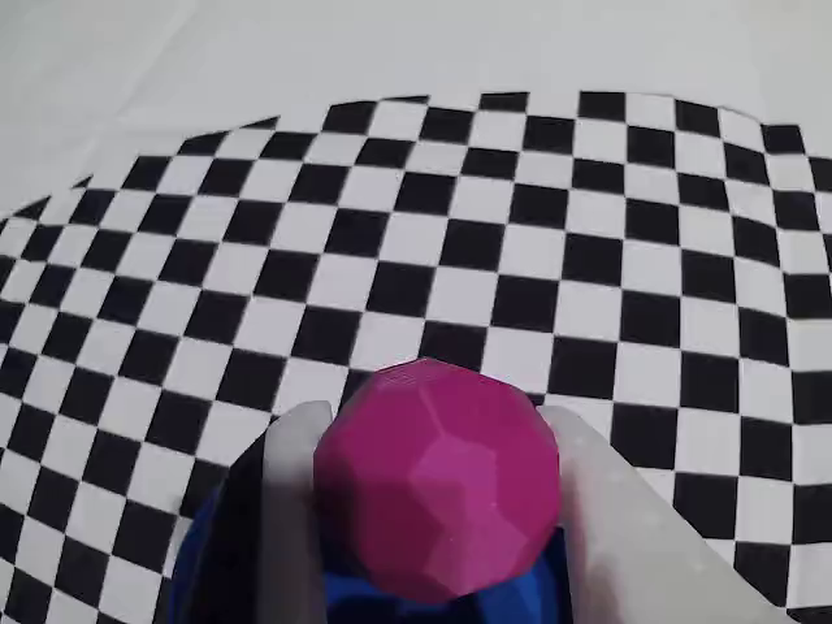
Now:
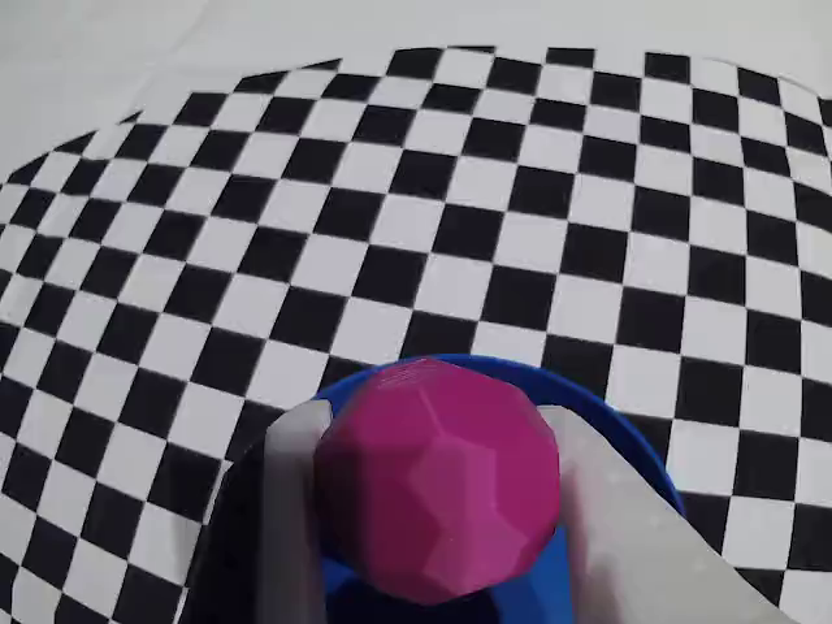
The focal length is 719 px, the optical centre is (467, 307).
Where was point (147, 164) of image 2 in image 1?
[99, 229]
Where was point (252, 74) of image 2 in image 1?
[196, 136]
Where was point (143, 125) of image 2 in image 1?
[94, 190]
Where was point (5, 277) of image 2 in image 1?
out of view
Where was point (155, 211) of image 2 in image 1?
[107, 275]
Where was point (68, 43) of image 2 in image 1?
[24, 106]
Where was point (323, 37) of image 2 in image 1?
[261, 94]
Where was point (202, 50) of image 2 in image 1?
[148, 111]
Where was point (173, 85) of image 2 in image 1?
[122, 148]
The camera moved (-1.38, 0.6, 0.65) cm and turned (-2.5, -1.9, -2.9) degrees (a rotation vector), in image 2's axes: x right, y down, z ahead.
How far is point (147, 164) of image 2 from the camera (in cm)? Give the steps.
Same point in image 1: (99, 229)
Lens distortion: too large to triangulate
Depth: about 25.2 cm
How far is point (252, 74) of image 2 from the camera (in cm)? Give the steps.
Same point in image 1: (196, 136)
Lens distortion: too large to triangulate
Depth: about 27.5 cm
